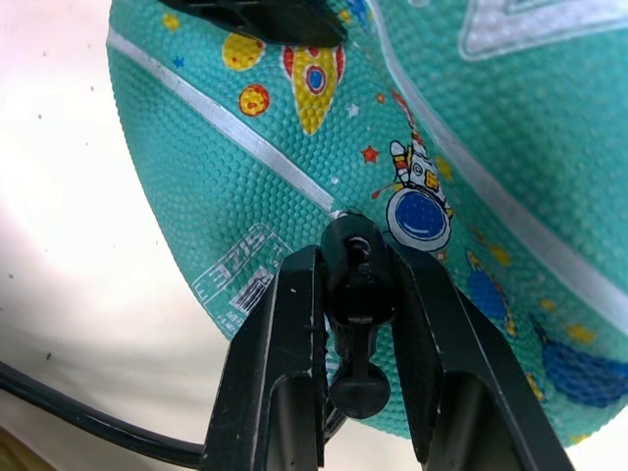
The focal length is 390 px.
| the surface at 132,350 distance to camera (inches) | 6.9 |
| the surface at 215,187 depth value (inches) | 4.2 |
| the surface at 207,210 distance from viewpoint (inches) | 4.3 |
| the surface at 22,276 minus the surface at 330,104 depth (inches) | 2.6 |
